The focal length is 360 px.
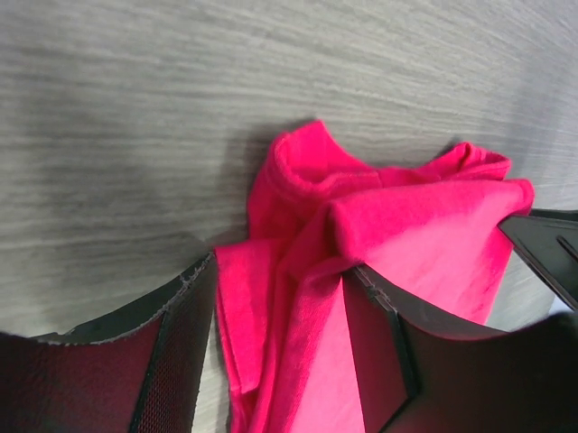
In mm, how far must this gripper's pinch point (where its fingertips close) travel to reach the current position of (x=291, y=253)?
6

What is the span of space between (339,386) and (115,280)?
0.449 feet

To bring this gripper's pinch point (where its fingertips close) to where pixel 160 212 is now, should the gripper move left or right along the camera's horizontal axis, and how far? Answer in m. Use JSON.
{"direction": "left", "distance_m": 0.045}

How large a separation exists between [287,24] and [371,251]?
9.8cm

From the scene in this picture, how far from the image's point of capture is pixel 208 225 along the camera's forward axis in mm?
145

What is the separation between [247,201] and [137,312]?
0.254ft

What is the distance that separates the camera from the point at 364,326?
10.9 centimetres

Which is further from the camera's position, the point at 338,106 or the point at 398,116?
the point at 398,116

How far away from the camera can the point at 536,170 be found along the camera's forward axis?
1.162ft

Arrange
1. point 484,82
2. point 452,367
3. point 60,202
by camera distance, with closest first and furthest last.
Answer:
point 452,367
point 60,202
point 484,82

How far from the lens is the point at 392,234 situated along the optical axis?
0.157 m

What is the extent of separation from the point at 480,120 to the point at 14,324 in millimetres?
290

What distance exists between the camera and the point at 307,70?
6.00 inches

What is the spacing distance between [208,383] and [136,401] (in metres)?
0.113

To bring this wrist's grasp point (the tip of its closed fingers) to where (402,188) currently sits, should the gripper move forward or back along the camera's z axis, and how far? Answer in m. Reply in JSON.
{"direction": "forward", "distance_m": 0.029}

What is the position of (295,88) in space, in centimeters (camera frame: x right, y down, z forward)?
(0.3, -5.6, 15.1)

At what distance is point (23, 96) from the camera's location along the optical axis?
0.320ft

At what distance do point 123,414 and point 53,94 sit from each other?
89 millimetres

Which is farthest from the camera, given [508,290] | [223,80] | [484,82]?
[508,290]

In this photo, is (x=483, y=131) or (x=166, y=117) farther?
(x=483, y=131)

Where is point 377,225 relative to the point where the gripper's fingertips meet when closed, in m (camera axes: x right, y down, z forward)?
(0.041, -0.015, 0.003)

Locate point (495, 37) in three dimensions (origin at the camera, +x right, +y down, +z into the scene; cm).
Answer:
(13.8, -12.2, 23.6)

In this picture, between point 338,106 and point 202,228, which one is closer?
point 202,228

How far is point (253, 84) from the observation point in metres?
0.139

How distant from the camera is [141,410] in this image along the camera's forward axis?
0.070m

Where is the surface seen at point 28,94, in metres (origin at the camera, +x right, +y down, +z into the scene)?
(-0.073, -0.035, 0.098)

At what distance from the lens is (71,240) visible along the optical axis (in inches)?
4.55
